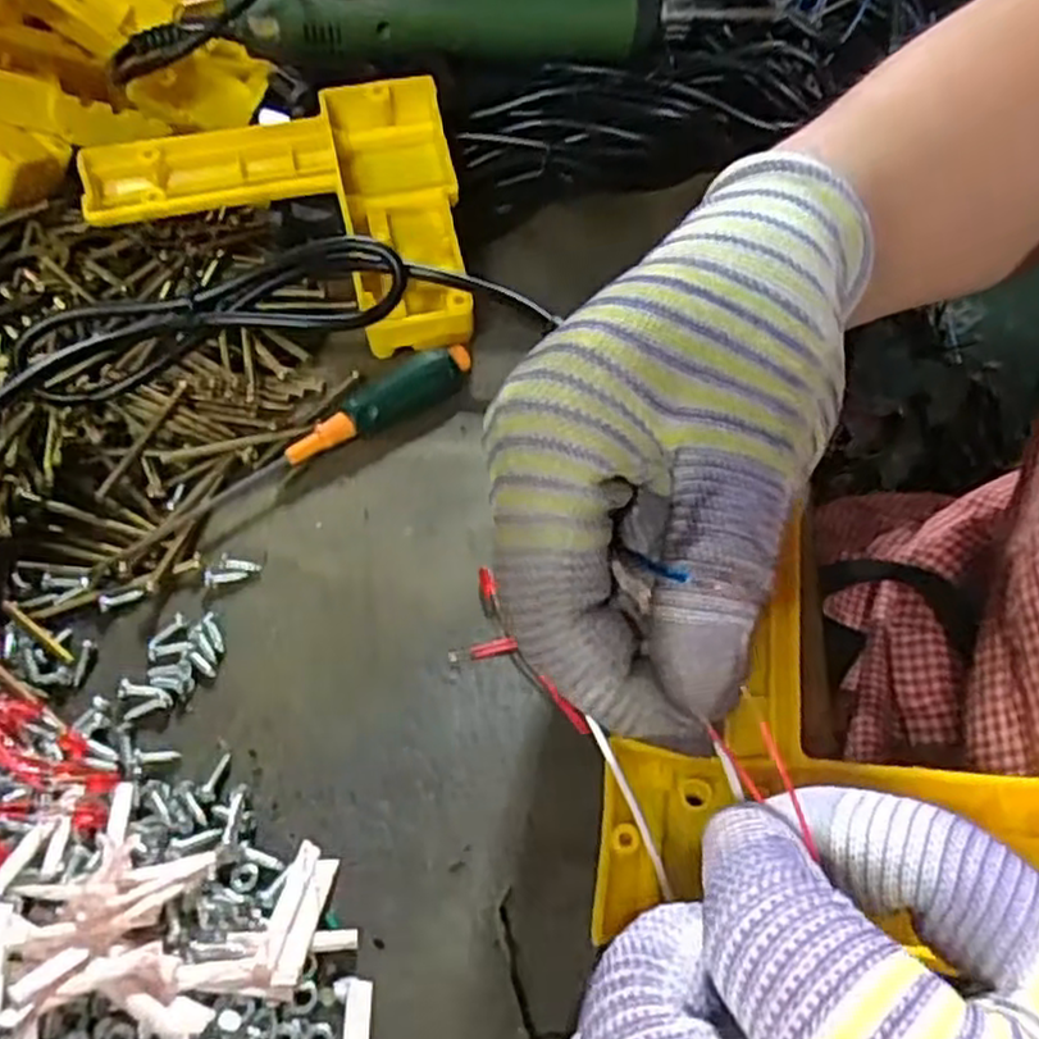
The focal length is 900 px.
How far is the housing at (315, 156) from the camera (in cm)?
35.8
